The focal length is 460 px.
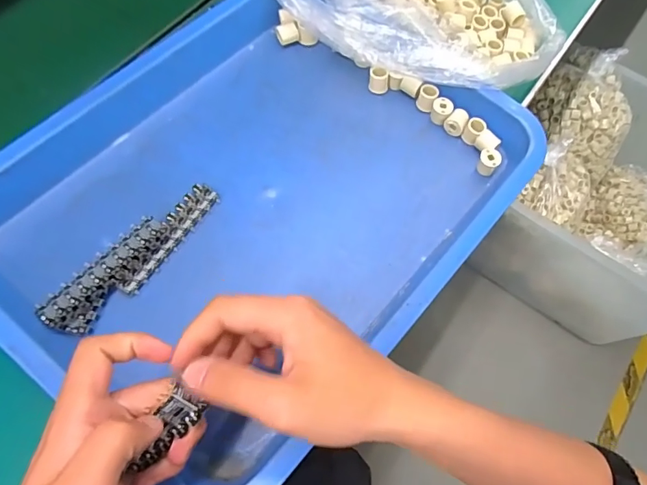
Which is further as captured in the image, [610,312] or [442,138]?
[610,312]

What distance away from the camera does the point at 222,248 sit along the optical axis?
41.0 centimetres

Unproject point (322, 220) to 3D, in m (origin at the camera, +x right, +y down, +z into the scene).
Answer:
(0.001, -0.019, 0.418)

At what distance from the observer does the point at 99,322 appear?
387 mm

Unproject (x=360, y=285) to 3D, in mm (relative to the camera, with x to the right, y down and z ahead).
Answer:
(34, 38, 394)

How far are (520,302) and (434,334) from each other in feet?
0.813

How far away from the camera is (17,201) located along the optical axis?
1.398 feet

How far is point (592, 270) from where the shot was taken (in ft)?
3.049

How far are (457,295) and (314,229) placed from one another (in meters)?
0.779

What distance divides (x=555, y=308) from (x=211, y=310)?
1060 mm

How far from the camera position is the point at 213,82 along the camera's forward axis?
0.486m

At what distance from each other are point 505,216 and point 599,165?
301 mm

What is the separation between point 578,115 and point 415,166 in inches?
26.01

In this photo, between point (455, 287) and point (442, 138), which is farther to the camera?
point (455, 287)

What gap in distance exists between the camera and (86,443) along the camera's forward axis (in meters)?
0.233

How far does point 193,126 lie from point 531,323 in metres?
0.990

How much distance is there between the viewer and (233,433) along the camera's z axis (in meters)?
0.350

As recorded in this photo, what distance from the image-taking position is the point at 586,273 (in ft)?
3.119

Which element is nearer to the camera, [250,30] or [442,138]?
[442,138]

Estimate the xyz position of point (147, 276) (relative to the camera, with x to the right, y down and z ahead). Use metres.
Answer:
(-0.140, 0.029, 0.396)

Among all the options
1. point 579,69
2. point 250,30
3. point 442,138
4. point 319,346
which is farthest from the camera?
point 579,69

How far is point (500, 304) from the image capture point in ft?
3.659

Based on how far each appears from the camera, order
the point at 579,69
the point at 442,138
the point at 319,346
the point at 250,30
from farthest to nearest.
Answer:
the point at 579,69 → the point at 250,30 → the point at 442,138 → the point at 319,346
